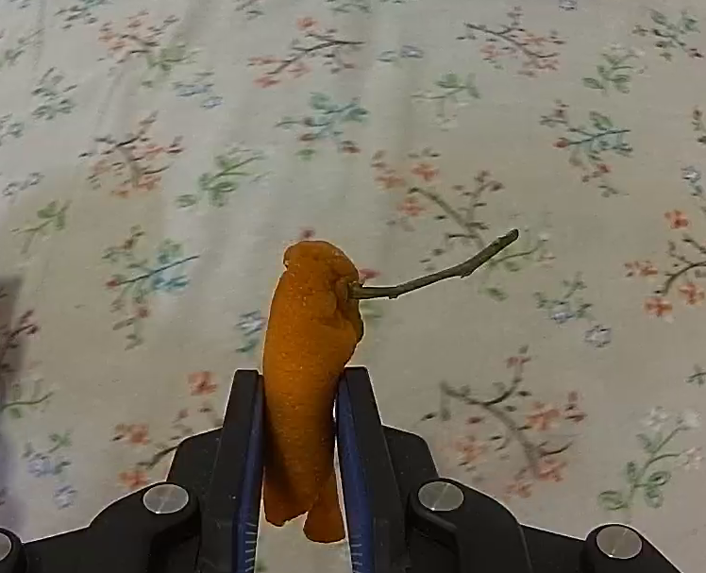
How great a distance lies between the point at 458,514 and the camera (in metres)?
0.07

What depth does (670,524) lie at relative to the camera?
0.17 meters

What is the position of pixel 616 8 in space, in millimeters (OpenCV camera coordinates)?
(159, -158, 289)

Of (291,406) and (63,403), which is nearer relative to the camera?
(291,406)

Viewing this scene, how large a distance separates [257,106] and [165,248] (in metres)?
0.09

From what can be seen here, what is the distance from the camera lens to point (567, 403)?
201mm

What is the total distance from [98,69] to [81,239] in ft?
0.40

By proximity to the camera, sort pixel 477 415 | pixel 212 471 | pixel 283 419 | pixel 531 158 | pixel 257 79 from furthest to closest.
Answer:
pixel 257 79 → pixel 531 158 → pixel 477 415 → pixel 283 419 → pixel 212 471

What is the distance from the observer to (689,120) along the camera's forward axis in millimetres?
255

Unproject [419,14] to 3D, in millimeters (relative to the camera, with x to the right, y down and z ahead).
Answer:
(39, -149, 295)

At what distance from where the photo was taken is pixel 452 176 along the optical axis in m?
0.25

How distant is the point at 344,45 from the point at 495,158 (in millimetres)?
101

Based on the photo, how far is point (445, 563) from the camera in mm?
70

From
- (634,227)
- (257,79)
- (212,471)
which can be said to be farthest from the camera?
(257,79)

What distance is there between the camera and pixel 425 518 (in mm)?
74

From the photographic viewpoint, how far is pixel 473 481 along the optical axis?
19.1 cm

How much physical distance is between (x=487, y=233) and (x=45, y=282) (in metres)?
0.20

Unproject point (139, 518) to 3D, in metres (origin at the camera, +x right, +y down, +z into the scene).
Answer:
(-0.028, 0.031, 0.070)

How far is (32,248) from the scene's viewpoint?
0.817 feet

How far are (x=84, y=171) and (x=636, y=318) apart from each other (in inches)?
10.44

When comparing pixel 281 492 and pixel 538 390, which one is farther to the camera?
pixel 538 390

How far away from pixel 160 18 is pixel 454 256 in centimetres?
23.5
